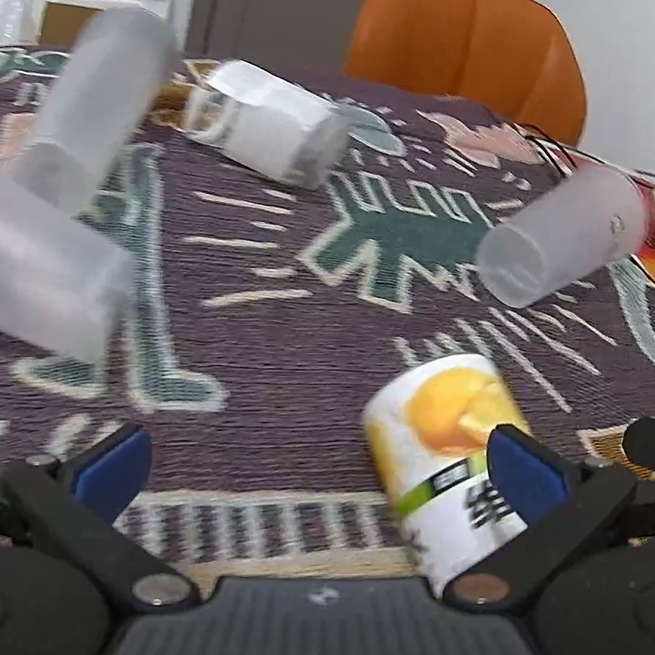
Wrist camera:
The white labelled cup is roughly 65 mm across.
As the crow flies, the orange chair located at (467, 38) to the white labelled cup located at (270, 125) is 649 mm.
